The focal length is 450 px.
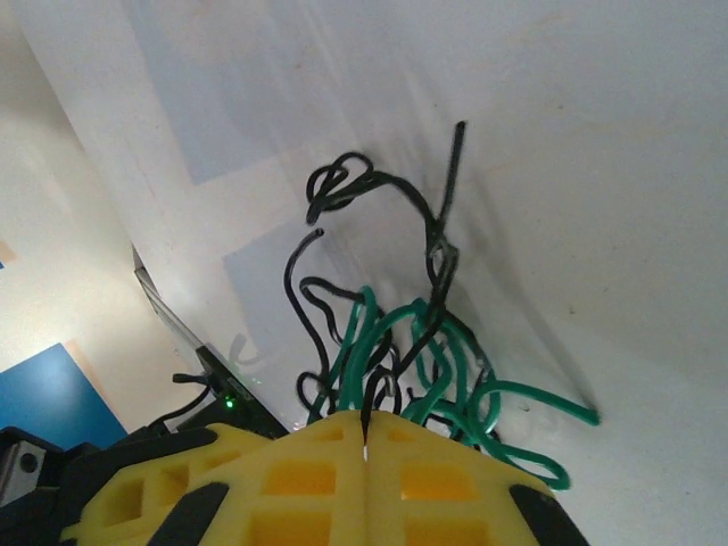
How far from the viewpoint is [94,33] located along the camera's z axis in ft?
0.793

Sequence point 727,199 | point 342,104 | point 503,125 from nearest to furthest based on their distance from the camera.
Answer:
point 727,199 → point 503,125 → point 342,104

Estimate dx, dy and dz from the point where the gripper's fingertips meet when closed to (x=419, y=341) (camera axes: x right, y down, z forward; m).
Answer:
(0.015, -0.015, 0.030)

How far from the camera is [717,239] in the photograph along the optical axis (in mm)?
64

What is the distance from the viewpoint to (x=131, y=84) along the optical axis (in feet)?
0.777

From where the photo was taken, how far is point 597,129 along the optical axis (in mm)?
69

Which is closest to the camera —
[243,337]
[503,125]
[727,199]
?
[727,199]

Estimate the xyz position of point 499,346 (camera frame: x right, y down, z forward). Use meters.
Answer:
(0.035, 0.019, 0.113)

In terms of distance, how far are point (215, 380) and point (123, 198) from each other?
0.203 m

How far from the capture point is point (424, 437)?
0.256 feet

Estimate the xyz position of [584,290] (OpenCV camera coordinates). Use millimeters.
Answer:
(43, 3, 86)

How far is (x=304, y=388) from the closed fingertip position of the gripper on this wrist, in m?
0.178

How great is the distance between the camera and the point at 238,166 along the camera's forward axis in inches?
7.16

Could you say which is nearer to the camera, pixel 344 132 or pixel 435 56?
pixel 435 56

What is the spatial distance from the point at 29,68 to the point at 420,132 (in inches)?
22.59

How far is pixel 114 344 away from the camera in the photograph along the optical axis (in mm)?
652

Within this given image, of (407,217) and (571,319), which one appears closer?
(571,319)

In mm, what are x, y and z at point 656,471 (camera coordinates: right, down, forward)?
(62, 42, 94)

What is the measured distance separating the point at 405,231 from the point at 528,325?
0.039m

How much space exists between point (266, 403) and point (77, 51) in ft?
0.958

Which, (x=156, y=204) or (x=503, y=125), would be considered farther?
(x=156, y=204)

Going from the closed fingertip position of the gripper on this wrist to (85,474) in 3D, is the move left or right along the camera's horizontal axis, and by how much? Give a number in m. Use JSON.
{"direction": "left", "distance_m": 0.076}

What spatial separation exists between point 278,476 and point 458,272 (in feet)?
0.209

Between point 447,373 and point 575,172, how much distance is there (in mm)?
66

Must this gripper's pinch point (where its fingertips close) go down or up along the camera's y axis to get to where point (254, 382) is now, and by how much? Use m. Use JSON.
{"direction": "down", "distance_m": 0.059}

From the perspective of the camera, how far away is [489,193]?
0.092 metres

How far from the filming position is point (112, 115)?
300mm
